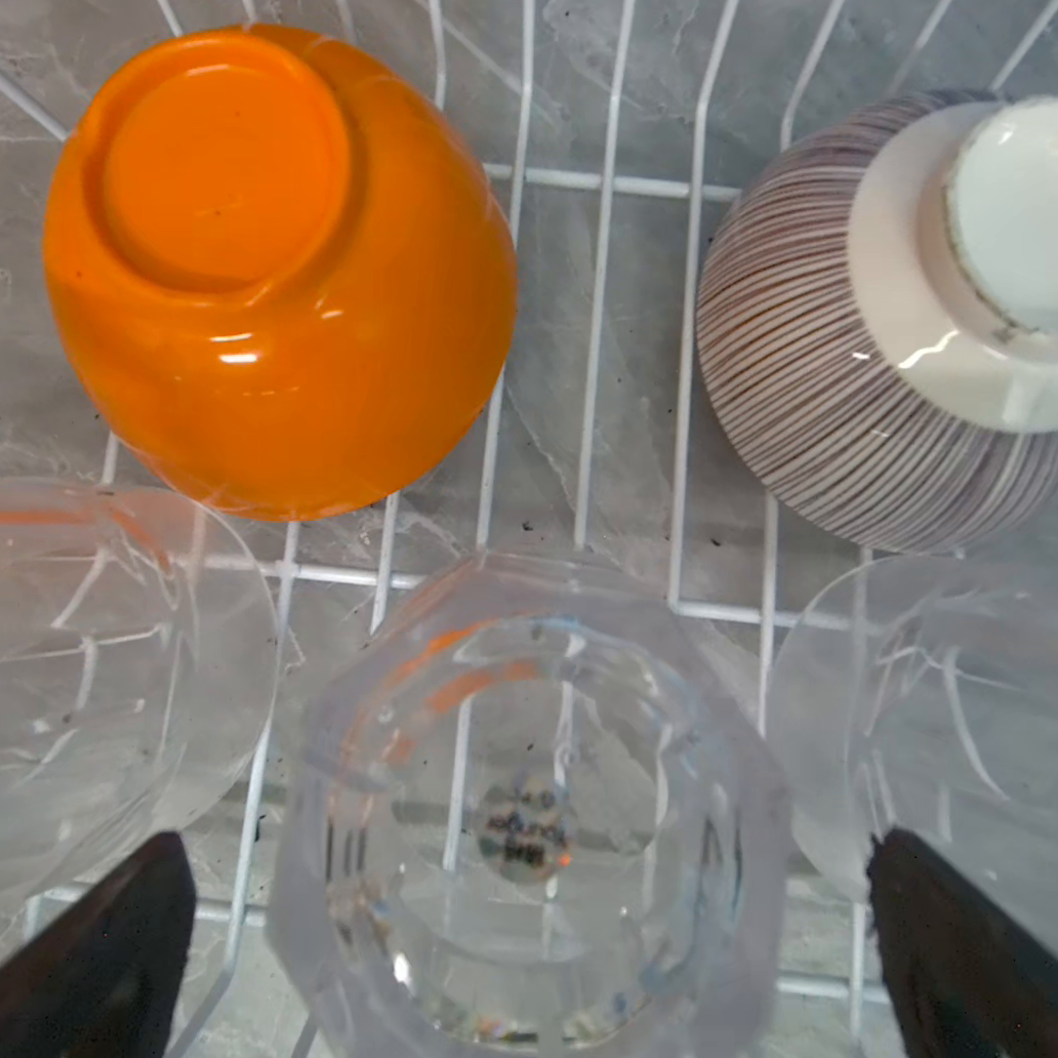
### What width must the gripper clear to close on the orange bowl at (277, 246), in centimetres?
9.7 cm.

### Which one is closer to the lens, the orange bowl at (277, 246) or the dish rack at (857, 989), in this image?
The orange bowl.

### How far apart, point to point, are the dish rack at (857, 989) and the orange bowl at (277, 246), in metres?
0.229 m.

